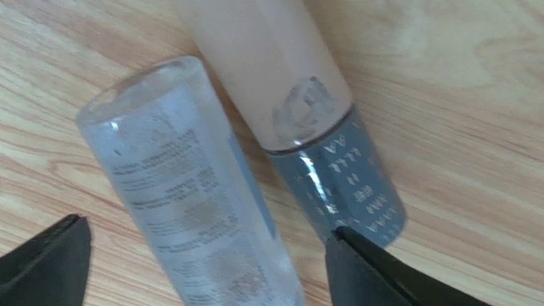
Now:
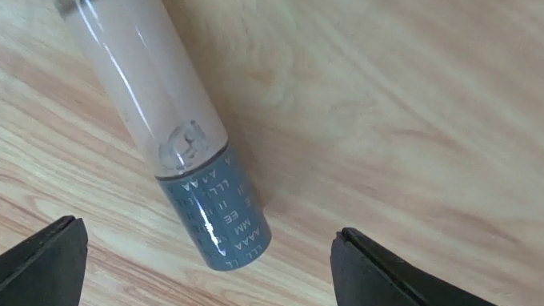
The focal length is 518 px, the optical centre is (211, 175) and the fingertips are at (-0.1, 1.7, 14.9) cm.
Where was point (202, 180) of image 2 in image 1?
[327, 150]
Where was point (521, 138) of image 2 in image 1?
out of view
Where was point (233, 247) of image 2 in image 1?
[364, 229]
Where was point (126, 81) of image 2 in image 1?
[226, 34]
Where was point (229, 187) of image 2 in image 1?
[359, 156]
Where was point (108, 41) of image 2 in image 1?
out of view
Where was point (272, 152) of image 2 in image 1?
[398, 110]
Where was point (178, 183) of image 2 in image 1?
[296, 156]
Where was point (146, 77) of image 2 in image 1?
[251, 27]
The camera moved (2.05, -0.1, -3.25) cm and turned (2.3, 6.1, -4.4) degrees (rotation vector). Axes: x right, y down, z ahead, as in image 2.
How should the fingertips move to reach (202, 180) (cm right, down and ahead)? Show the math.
Match in image 1: (327, 150)
Lens distortion: small
With the camera's turn undone = (327, 150) rotated by (-2.3, -6.1, 4.4) degrees = (271, 178)
Disparity in x = 271 - 202 = 69 px
Pixels from centre = 271 - 211 = 60 px
Depth = (focal length * move right - pixels from centre * move ahead) / disparity = (518 * 2.05 - 60 * (-3.25)) / 69 = (1061.9 - (-195)) / 69 = 1256.9 / 69 = 18.2 cm
Right of the camera = (x - centre x) * depth / focal length = (202 - 211) * 18.2 / 518 = -0.3 cm
Down from the camera = (y - centre y) * depth / focal length = (180 - 175) * 18.2 / 518 = 0.2 cm
Offset = (right, down, depth) - fingertips = (-0.3, 0.2, 18.2) - (-0.1, 1.7, 14.9) = (-0.2, -1.5, 3.3) cm
If I closed now, would that point be between the fingertips? no
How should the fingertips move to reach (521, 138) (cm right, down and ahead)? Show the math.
Match in image 1: out of view, so can't triangulate
Depth by eye: about 21.1 cm
Right of the camera: about 12.8 cm
Down from the camera: about -1.5 cm
Offset = (right, down, depth) - fingertips = (12.8, -1.5, 21.1) - (-0.1, 1.7, 14.9) = (12.9, -3.2, 6.2) cm
If I closed now, would that point be between the fingertips? no
